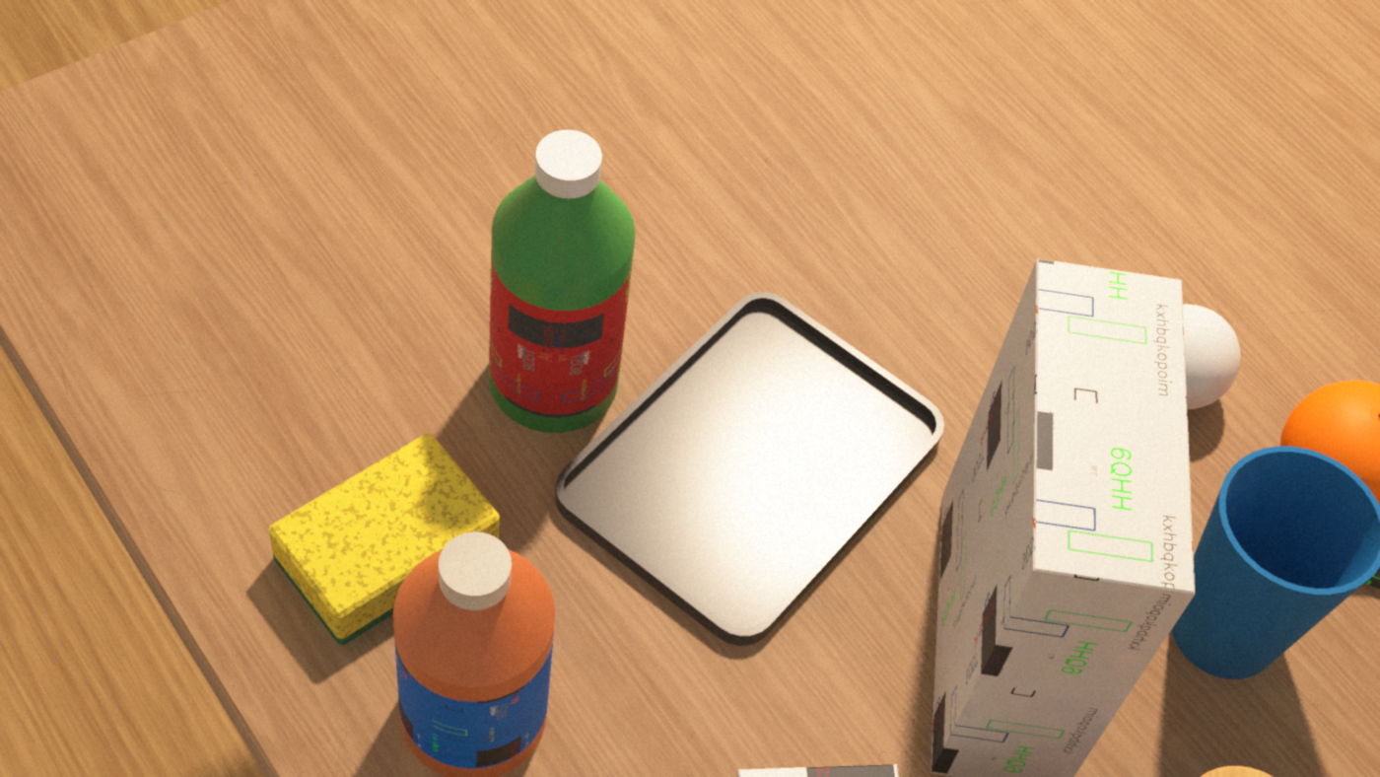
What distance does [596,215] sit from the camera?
904 mm

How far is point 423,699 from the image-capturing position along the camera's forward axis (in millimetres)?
847

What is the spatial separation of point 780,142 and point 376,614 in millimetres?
388

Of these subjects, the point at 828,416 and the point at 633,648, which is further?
the point at 828,416

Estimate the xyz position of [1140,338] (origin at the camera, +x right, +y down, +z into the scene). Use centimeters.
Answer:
(19.3, -2.1, 83.1)

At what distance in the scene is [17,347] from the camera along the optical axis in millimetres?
1015

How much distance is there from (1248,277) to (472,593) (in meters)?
0.55

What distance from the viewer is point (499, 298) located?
94.6 centimetres

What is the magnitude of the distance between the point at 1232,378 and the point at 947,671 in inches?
9.62

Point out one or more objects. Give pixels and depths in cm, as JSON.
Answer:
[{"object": "bottle", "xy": [473, 658], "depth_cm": 81.7}, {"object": "box", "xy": [1064, 525], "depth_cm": 77.4}]

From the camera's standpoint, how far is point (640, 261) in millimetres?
1086

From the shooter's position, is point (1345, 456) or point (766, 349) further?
point (766, 349)

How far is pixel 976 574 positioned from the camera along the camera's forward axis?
885 mm

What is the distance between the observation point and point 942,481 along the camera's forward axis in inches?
40.30

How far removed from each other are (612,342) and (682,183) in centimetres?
17.9

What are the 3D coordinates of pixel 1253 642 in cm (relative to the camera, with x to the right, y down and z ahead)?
(27.0, 12.2, 93.0)

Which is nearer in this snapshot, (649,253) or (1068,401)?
(1068,401)

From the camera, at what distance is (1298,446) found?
3.287 ft
